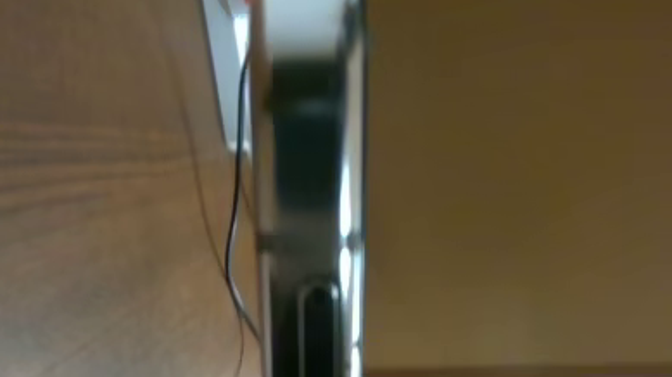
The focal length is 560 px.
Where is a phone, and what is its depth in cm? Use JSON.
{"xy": [306, 54], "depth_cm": 5.3}
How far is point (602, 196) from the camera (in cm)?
81.9
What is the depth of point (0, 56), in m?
0.23
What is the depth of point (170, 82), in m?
0.39
